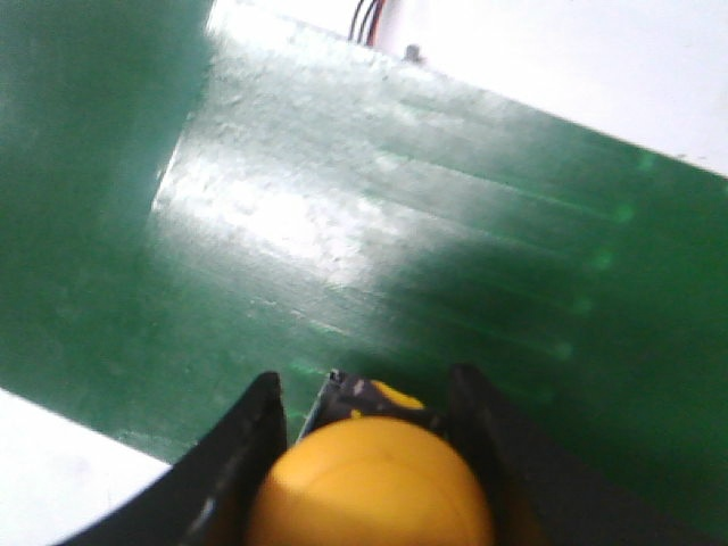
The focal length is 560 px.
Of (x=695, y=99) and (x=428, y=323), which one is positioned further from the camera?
(x=695, y=99)

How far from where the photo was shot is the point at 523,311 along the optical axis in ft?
0.56

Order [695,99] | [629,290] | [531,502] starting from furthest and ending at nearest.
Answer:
[695,99] → [629,290] → [531,502]

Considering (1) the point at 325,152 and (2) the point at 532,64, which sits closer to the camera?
(1) the point at 325,152

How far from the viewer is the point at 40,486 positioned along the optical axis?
263 millimetres

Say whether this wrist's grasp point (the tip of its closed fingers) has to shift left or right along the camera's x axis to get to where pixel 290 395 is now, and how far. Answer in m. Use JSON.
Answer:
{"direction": "left", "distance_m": 0.025}

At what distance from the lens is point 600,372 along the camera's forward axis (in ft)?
0.56

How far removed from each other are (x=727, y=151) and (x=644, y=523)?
211 millimetres

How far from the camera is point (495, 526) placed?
3.25 inches

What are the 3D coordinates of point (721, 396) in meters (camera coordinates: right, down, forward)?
(0.106, 0.040, 0.166)

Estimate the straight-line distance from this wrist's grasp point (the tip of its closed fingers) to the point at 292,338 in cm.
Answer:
6.8

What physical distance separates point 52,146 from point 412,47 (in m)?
0.14

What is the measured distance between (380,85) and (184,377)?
11.3 centimetres

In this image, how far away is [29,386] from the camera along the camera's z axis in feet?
0.62

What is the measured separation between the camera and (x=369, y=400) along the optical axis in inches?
4.35

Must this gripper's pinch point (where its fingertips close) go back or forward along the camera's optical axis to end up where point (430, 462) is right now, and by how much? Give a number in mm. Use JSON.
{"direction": "back", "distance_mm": 34}

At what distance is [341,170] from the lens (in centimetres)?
17.8

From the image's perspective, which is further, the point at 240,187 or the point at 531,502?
the point at 240,187

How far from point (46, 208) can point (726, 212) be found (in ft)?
0.70

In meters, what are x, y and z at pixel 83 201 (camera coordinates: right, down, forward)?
(-0.092, -0.019, 0.188)

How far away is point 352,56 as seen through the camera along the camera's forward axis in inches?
7.01

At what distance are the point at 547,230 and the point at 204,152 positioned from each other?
11.2 centimetres

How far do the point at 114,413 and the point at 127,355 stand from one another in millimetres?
20

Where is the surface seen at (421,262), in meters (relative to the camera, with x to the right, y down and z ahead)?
(0.019, 0.001, 0.176)

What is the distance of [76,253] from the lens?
188 mm

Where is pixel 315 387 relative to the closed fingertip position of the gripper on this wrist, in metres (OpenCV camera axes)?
(-0.017, 0.009, 0.063)

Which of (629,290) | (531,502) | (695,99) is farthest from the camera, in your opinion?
(695,99)
